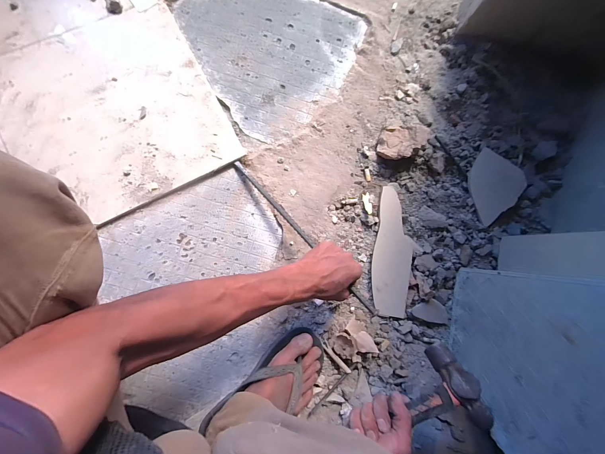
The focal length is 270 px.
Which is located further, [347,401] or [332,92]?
[332,92]

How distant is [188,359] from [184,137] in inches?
16.84

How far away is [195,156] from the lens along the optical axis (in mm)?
529

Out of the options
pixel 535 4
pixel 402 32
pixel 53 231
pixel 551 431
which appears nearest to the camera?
pixel 53 231

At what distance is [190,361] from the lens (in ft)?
1.63

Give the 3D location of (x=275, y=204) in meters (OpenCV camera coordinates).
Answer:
(-0.051, -0.043, 0.503)

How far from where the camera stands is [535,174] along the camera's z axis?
0.60 m

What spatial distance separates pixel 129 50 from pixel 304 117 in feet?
1.24

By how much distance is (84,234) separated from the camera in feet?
0.81

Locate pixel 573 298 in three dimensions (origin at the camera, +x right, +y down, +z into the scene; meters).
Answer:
(0.441, 0.116, 0.434)

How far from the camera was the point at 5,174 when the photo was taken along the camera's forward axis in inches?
7.27

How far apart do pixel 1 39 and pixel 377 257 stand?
86.6 cm

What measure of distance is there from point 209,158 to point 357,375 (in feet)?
1.74

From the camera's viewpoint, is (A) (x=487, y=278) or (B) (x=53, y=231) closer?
(B) (x=53, y=231)

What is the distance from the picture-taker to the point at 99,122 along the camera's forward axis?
52.3cm

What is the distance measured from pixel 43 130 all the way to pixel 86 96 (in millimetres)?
102

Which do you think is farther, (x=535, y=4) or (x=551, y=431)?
(x=535, y=4)

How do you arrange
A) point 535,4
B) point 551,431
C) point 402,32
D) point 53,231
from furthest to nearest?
point 402,32
point 535,4
point 551,431
point 53,231

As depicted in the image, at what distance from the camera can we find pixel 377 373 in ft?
1.78

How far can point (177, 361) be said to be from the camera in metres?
0.49

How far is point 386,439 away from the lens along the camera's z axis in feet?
1.16

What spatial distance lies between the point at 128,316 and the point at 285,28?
648mm

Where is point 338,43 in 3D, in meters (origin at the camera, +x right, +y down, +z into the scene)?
(0.082, -0.417, 0.604)
